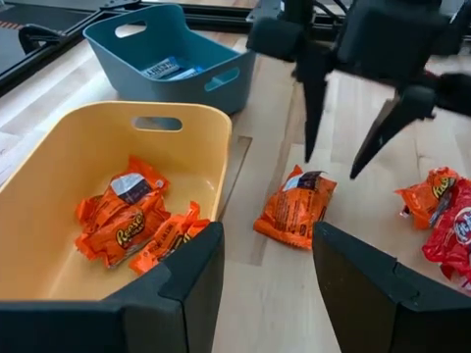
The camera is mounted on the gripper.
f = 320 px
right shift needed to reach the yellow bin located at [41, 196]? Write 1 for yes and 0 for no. 0
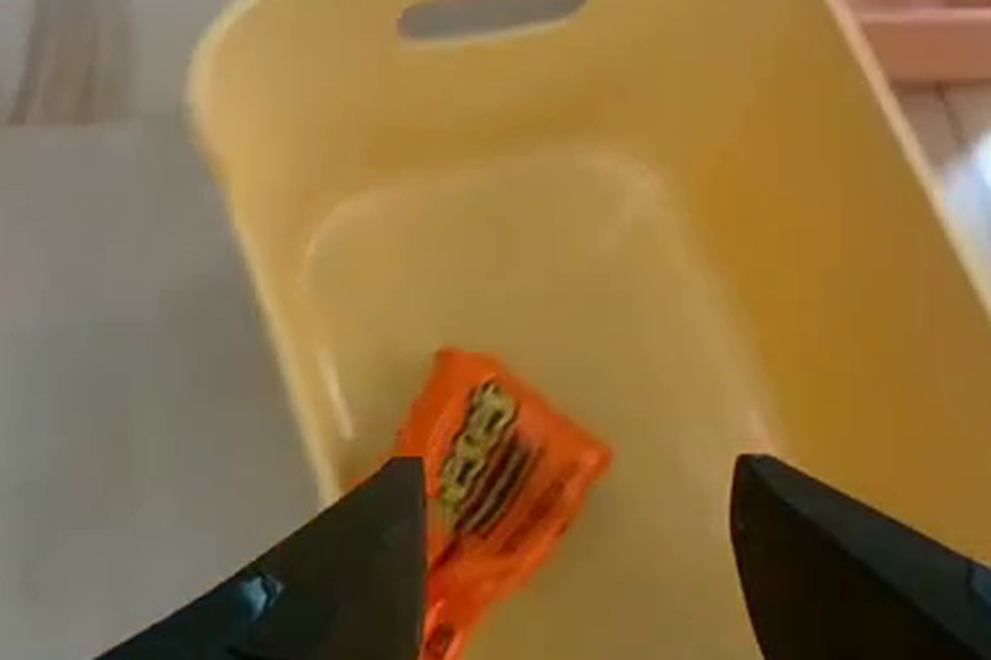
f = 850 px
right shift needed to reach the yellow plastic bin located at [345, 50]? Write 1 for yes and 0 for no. 0
